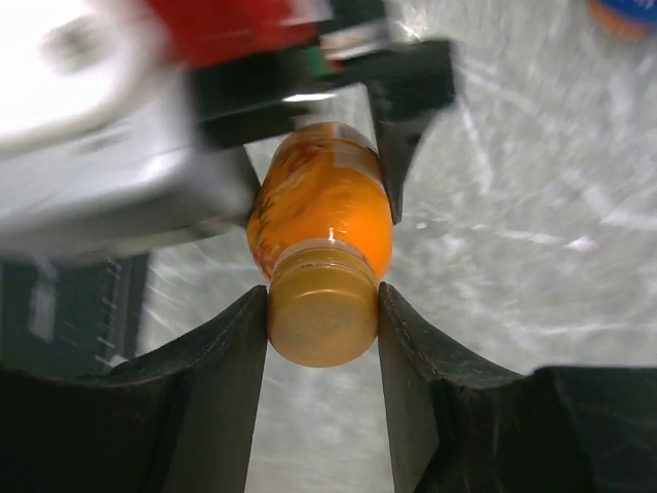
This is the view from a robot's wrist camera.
Operator: Checking: how far is the surface at (578, 323) from my camera right now? (in cm) No need to be exact. Reply in plain English.
Robot: Looking through the camera, the surface at (578, 323) is about 41 cm away.
Operator: How far does the camera sit from the surface at (631, 243)? (in cm) No need to be exact. Reply in plain English.
Robot: The estimated depth of the surface at (631, 243) from the camera is 40 cm.
Operator: the depth at the surface at (502, 47)? (in cm) No need to be exact. Reply in plain English.
Robot: The surface at (502, 47) appears at a camera distance of 37 cm.
